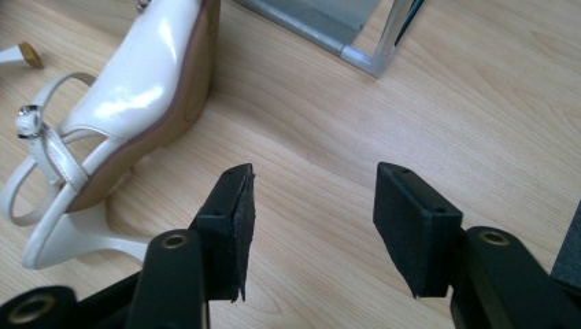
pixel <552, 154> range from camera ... 21.9 cm
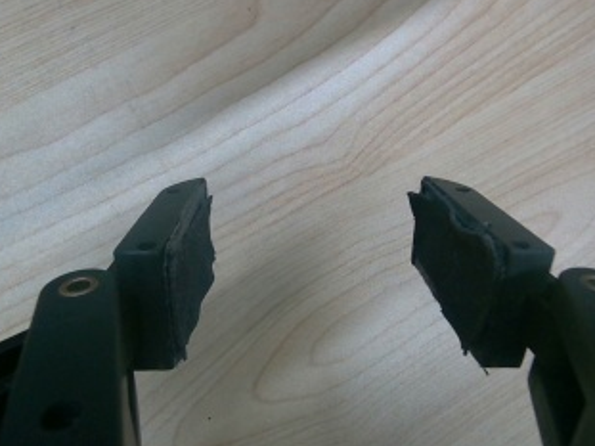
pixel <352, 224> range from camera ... 14.6 cm
